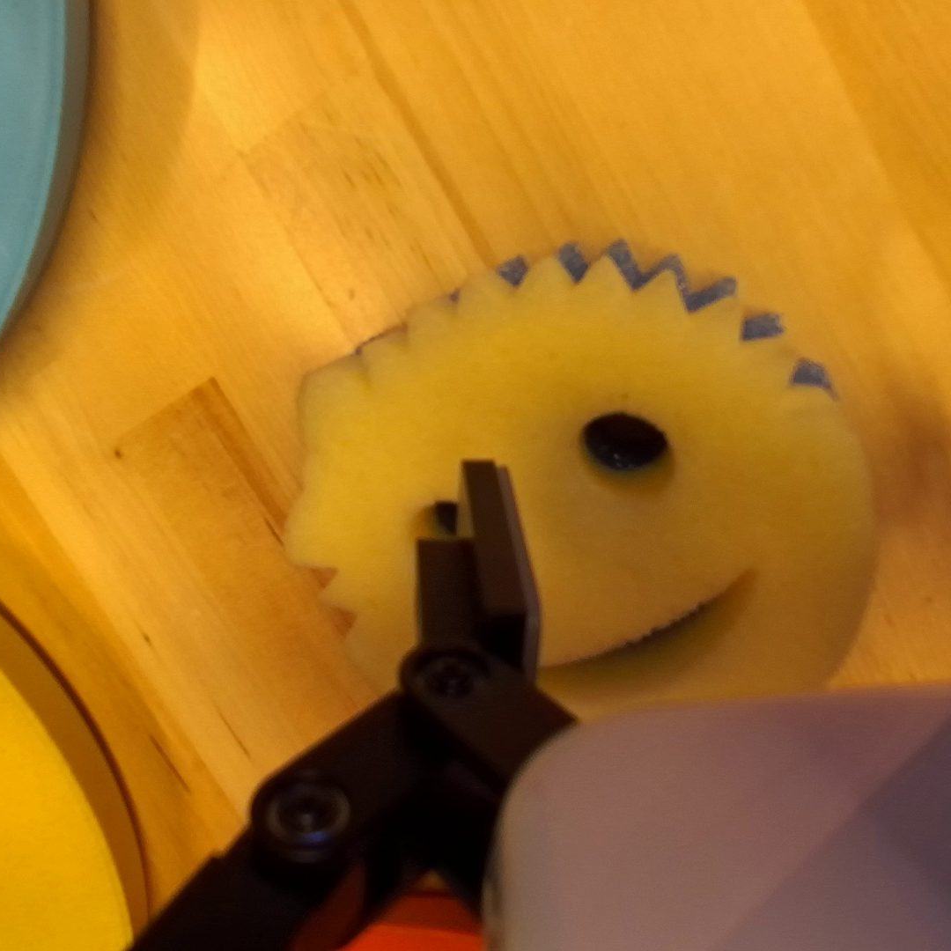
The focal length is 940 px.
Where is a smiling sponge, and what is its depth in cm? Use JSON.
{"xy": [595, 374], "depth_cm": 16.1}
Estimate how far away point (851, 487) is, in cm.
15.7
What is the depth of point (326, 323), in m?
0.210
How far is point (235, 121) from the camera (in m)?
0.202
